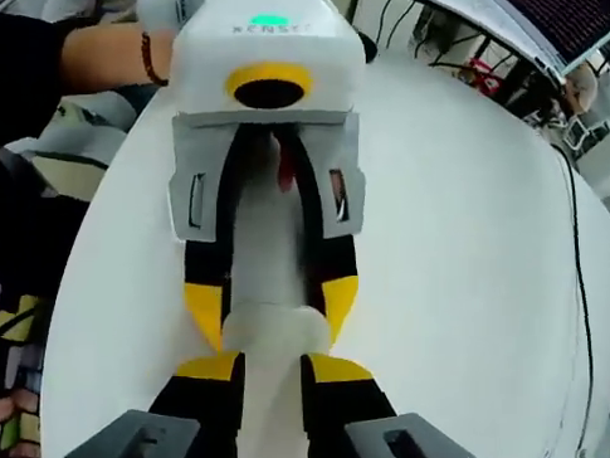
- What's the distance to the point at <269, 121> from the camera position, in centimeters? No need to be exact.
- 11 centimeters
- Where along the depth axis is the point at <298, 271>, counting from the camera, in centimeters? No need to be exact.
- 17 centimeters
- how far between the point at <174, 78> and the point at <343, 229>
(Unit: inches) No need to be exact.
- 4 inches
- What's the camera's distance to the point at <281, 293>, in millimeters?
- 162 millimeters
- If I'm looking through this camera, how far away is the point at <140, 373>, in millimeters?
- 129 millimeters
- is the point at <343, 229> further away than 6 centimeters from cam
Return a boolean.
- True
